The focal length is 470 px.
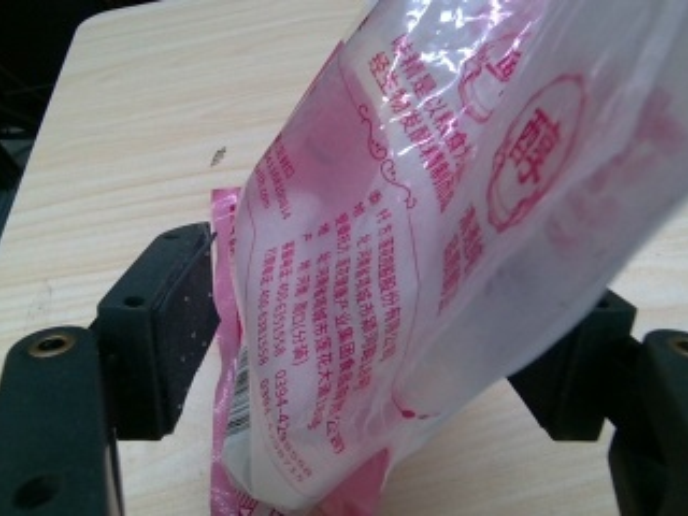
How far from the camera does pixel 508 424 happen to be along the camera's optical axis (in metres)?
0.15

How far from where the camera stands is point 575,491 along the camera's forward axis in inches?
5.39

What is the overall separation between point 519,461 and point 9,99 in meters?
1.42

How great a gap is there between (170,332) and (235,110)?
216mm

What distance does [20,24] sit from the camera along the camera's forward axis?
3.513 ft

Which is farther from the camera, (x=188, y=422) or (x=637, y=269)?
(x=637, y=269)

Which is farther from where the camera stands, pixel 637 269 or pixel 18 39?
pixel 18 39

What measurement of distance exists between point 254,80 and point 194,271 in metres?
0.23

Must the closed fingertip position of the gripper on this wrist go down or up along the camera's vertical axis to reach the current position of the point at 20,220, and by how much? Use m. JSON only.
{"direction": "up", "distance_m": 0.025}

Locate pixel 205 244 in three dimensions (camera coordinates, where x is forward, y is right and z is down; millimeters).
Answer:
(89, -27, -3)

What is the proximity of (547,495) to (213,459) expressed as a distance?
0.10 meters

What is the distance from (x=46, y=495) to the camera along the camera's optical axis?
0.148 feet

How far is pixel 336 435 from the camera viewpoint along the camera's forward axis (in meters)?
0.07

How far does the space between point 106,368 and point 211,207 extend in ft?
0.50

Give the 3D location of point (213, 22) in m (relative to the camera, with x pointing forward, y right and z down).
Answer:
(0.335, -0.096, -0.174)

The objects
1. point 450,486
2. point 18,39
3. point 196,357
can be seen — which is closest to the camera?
point 196,357

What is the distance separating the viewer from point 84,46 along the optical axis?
1.079ft

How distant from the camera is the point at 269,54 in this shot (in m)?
0.30

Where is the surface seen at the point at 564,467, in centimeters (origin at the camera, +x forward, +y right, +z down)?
(14.1, 6.4, 6.2)

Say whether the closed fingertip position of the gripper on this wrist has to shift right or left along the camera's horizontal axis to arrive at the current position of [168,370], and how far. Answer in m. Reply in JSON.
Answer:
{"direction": "left", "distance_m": 0.030}

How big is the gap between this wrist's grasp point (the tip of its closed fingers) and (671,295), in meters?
0.13

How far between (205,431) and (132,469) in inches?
1.00

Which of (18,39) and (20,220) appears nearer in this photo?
(20,220)

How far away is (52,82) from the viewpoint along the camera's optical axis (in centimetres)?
117.7

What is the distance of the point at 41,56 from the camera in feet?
3.72

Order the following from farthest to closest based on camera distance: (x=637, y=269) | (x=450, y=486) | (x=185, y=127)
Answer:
(x=185, y=127) > (x=637, y=269) > (x=450, y=486)

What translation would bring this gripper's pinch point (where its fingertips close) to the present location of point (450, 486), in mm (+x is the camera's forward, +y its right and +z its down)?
(26, 29, 61)
